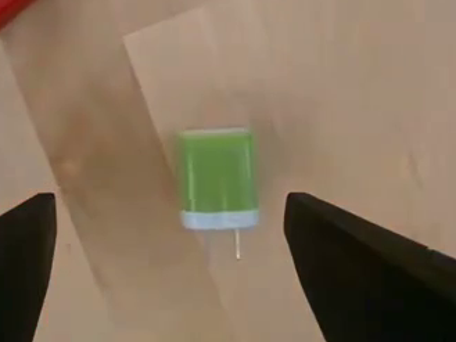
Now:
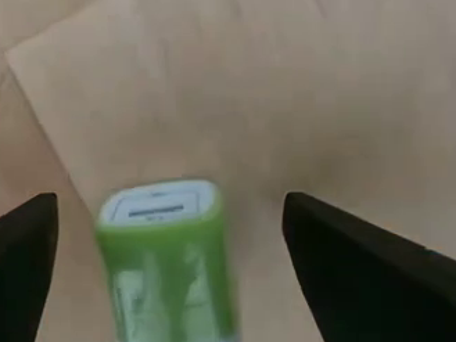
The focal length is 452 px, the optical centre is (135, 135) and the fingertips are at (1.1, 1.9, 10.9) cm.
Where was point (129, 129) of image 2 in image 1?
[196, 95]
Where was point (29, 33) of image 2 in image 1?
[140, 26]
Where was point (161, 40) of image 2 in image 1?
[221, 42]
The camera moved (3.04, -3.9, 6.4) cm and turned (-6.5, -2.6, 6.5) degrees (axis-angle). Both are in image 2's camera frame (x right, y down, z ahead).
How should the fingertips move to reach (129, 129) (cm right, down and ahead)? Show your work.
Same point in image 1: (196, 95)
Lens distortion: small
Without the rotation = (196, 95) rotated by (6.5, 2.6, -6.5) degrees = (210, 34)
Shift in y = 34 − 129 = -95 px
Pixels from centre = 34 − 135 = -101 px
Depth = (focal length × move down − pixels from centre × move ahead) ÷ shift = (452 × (-3.9) − (-101) × 6.4) ÷ (-95) = (-1762.8 − (-646.4)) ÷ (-95) = -1116.4 ÷ (-95) = 11.8 cm
Right of the camera = (x − centre x) × depth ÷ focal length = (129 − 135) × 11.8 ÷ 452 = -0.2 cm
Down from the camera = (y − centre y) × depth ÷ focal length = (129 − 135) × 11.8 ÷ 452 = -0.2 cm
From the fingertips = (right, down, depth) − fingertips = (-0.2, -0.2, 11.8) − (1.1, 1.9, 10.9) = (-1.3, -2.1, 0.9) cm
Is that point where the fingertips would close? maybe
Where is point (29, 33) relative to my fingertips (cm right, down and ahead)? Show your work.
Same point in image 1: (140, 26)
Lens distortion: small
Without the rotation = (140, 26) rotated by (6.5, 2.6, -6.5) degrees = (145, -31)
Shift in x = 145 − 29 = 116 px
Pixels from centre = 145 − 135 = 10 px
Depth = (focal length × move right − pixels from centre × move ahead) ÷ shift = (452 × 3.04 − 10 × 6.4) ÷ 116 = (1374.08 − 64) ÷ 116 = 1310.08 ÷ 116 = 11.3 cm
Right of the camera = (x − centre x) × depth ÷ focal length = (29 − 135) × 11.3 ÷ 452 = -2.7 cm
Down from the camera = (y − centre y) × depth ÷ focal length = (33 − 135) × 11.3 ÷ 452 = -2.6 cm
From the fingertips = (right, down, depth) − fingertips = (-2.7, -2.6, 11.3) − (1.1, 1.9, 10.9) = (-3.8, -4.5, 0.4) cm
Is that point where the fingertips would close? no
